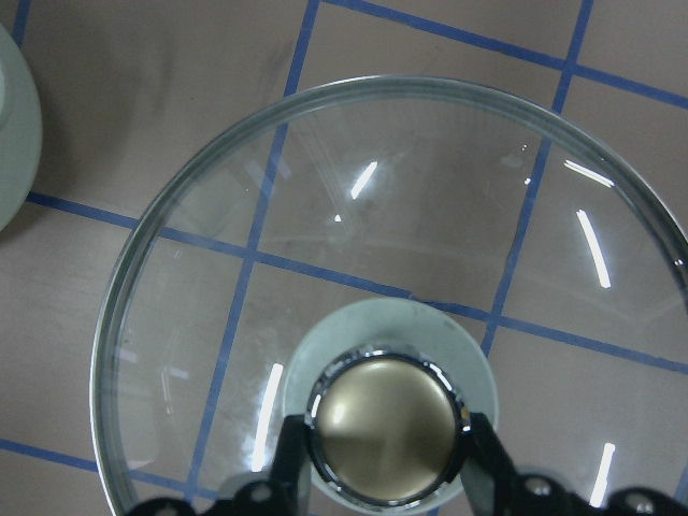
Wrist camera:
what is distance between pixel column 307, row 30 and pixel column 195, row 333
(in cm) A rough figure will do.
About 28 cm apart.
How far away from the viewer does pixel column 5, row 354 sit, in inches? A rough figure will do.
Looks like 18 in.
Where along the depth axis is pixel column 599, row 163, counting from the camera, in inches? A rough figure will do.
7 in, roughly.
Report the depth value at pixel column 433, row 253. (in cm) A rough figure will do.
Looks like 44 cm.
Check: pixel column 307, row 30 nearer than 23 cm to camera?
Nope
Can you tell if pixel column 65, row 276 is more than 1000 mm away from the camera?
Nope
